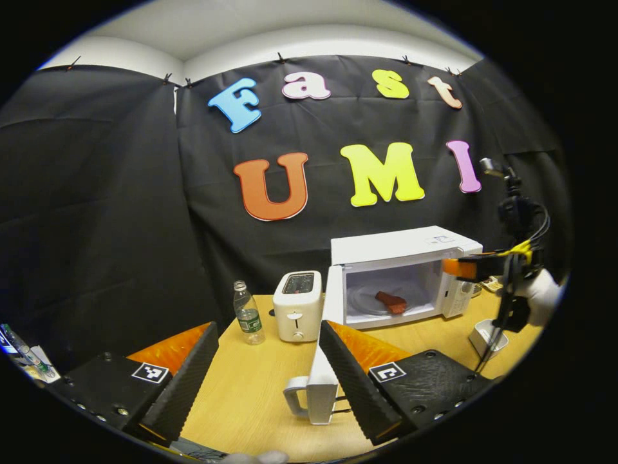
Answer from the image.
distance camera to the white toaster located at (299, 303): 0.44 m
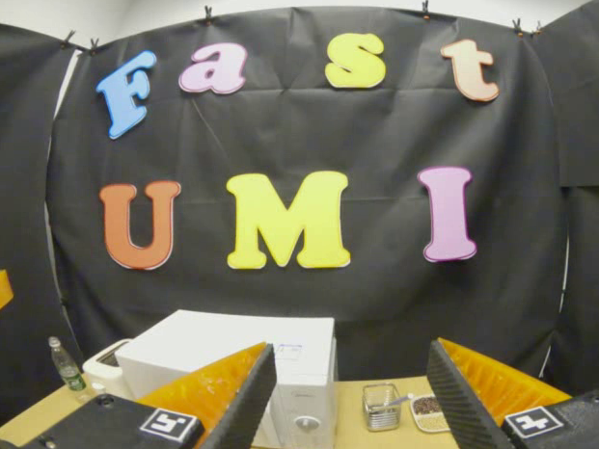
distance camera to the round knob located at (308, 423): 0.40 m
